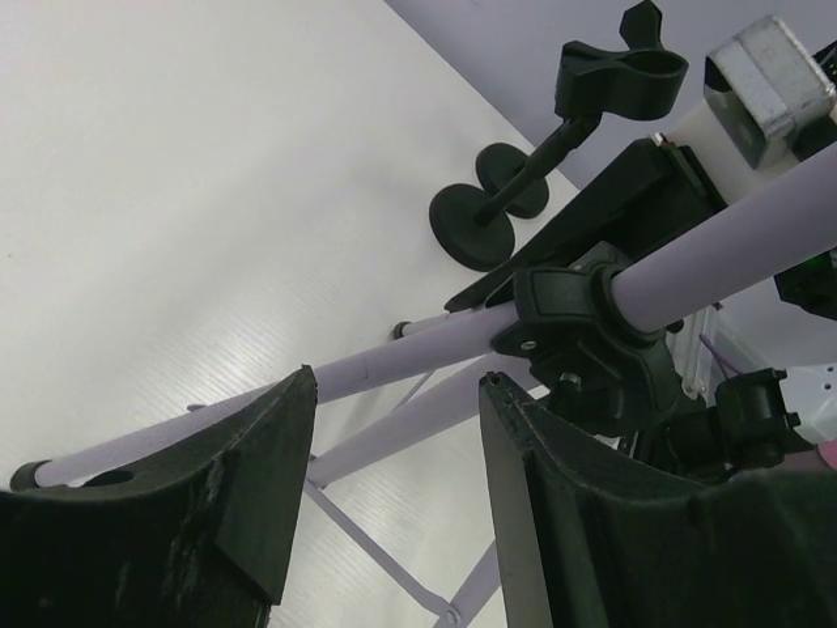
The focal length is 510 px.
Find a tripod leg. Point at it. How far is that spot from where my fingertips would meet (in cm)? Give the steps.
Where the fingertips would meet: pixel (399, 384), depth ~ 14.9 cm
Tripod leg: pixel (449, 402), depth ~ 21.6 cm
Ahead = object depth - fingertip depth = 21.6 - 14.9 = 6.7 cm
Right of the fingertips ~ 1.8 cm
Down from the fingertips ~ 1.6 cm
Distance = sqrt(ahead**2 + right**2 + down**2) = sqrt(6.7**2 + 1.8**2 + 1.6**2) = 7.1 cm
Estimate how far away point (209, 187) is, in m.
0.437
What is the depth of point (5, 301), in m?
0.327
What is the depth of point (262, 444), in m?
0.099
